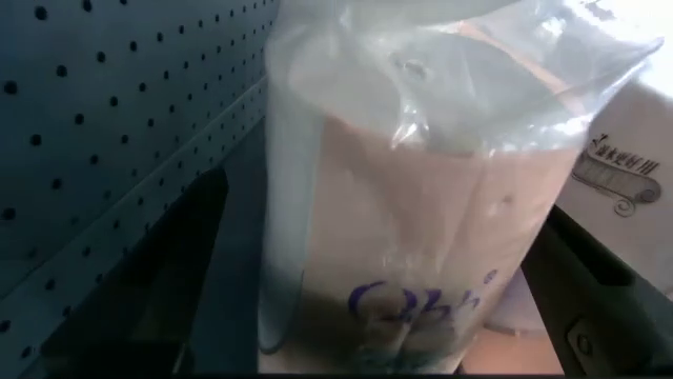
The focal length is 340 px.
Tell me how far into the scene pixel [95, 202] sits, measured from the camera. Roughly 19.6 centimeters
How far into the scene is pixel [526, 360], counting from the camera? Roughly 14.1 centimeters
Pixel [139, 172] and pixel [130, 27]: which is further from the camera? Pixel [139, 172]
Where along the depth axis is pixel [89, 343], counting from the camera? Roughly 6.2 centimeters
